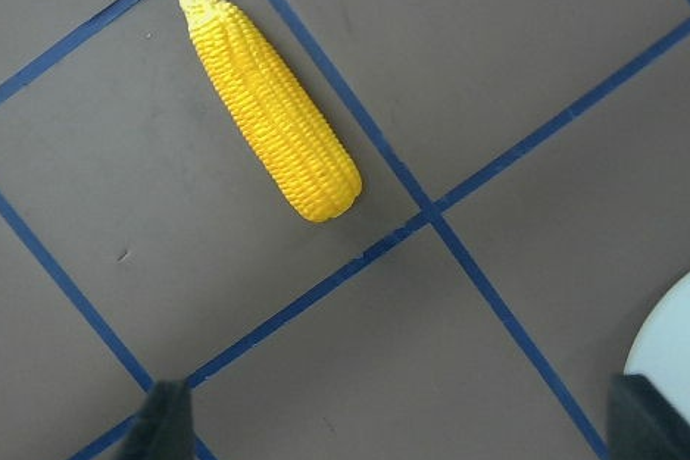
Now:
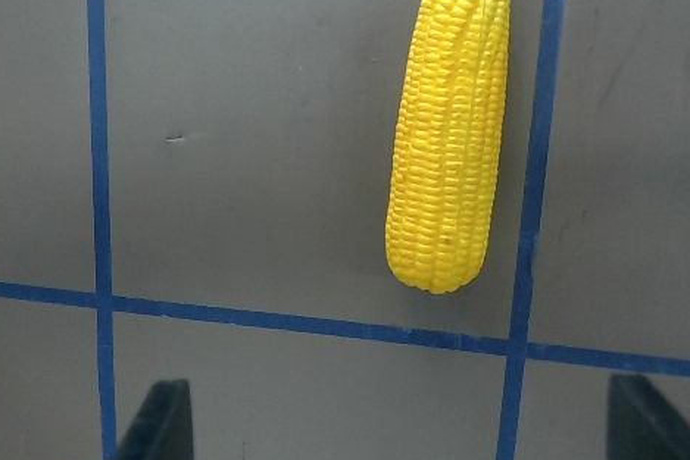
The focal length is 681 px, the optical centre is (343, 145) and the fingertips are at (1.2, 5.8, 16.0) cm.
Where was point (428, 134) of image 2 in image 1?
[260, 123]
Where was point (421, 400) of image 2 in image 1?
[406, 293]
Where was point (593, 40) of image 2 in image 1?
[315, 1]
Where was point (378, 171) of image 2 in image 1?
[260, 172]
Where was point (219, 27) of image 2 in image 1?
[96, 166]
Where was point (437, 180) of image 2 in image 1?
[286, 143]
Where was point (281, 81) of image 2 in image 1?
[160, 168]
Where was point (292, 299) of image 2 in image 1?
[276, 297]
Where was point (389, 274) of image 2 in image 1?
[311, 224]
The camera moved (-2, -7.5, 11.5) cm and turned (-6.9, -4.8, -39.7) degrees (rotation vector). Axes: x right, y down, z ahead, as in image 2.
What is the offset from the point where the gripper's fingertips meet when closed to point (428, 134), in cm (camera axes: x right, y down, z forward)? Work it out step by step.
In image 1: (260, 123)
Lens distortion: small
With the camera's turn undone = (260, 123) rotated by (6.9, 4.8, 39.7) degrees = (373, 17)
Parallax in y = 17 - 134 = -117 px
Pixels from centre = 17 - 145 = -128 px
Depth = (focal length * move down - pixels from centre * move ahead) / parallax = (681 * (-7.5) - (-128) * 11.5) / (-117) = (-5107.5 - (-1472)) / (-117) = -3635.5 / (-117) = 31.1 cm
Right of the camera = (x - centre x) * depth / focal length = (428 - 343) * 31.1 / 681 = 3.9 cm
Down from the camera = (y - centre y) * depth / focal length = (134 - 145) * 31.1 / 681 = -0.5 cm
From the fingertips = (right, down, depth) - fingertips = (3.9, -0.5, 31.1) - (1.2, 5.8, 16.0) = (2.7, -6.3, 15.1) cm
Between the fingers? no
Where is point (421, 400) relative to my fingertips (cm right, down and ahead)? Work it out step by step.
In image 1: (406, 293)
Lens distortion: small
With the camera's turn undone = (406, 293) rotated by (6.9, 4.8, 39.7) degrees = (377, 240)
Parallax in y = 240 - 400 = -160 px
Pixels from centre = 240 - 145 = 95 px
Depth = (focal length * move down - pixels from centre * move ahead) / parallax = (681 * (-7.5) - 95 * 11.5) / (-160) = (-5107.5 - 1092.5) / (-160) = -6200 / (-160) = 38.8 cm
Right of the camera = (x - centre x) * depth / focal length = (421 - 343) * 38.8 / 681 = 4.4 cm
Down from the camera = (y - centre y) * depth / focal length = (400 - 145) * 38.8 / 681 = 14.5 cm
From the fingertips = (right, down, depth) - fingertips = (4.4, 14.5, 38.8) - (1.2, 5.8, 16.0) = (3.2, 8.7, 22.8) cm
Between the fingers? no
